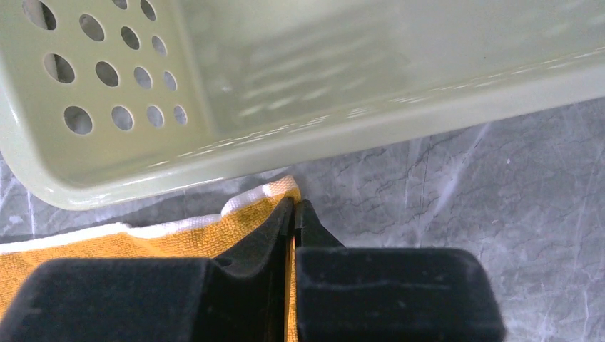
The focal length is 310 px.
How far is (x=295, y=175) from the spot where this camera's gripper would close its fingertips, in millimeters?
16

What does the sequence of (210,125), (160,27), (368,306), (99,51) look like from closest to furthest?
1. (368,306)
2. (99,51)
3. (160,27)
4. (210,125)

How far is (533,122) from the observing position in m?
0.132

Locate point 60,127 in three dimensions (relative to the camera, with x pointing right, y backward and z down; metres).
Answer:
(-0.066, -0.081, -0.011)

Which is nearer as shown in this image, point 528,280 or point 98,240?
point 528,280

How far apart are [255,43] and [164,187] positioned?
95 mm

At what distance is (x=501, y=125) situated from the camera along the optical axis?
134 millimetres

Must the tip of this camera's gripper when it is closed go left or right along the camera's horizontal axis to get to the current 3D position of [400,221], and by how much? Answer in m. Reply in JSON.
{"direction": "right", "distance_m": 0.050}

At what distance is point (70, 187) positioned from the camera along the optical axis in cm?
7.6

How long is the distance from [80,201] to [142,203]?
9.9 centimetres

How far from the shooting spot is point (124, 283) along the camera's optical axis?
3.2cm

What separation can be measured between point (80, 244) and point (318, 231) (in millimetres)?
155

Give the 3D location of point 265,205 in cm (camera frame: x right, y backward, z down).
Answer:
(-2.1, -15.3, 1.8)

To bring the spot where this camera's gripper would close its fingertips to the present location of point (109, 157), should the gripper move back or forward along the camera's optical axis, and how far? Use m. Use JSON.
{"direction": "back", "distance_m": 0.057}

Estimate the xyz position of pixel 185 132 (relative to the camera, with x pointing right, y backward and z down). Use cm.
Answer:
(-5.2, -13.1, -1.6)

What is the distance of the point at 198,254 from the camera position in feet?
0.531

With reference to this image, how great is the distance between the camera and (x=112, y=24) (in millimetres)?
105

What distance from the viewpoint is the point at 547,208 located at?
137mm

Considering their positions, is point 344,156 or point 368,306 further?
point 344,156

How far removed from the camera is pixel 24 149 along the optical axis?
0.242ft

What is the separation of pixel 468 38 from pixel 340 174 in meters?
0.080

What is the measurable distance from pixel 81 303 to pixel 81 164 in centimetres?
6.6

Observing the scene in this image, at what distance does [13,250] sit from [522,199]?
0.276 metres

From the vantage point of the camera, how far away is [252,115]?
14.9cm

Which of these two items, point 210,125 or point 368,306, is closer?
point 368,306

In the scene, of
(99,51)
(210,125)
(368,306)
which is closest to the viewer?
(368,306)

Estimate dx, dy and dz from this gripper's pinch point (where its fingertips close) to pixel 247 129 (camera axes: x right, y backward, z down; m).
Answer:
(-0.024, -0.001, -0.038)
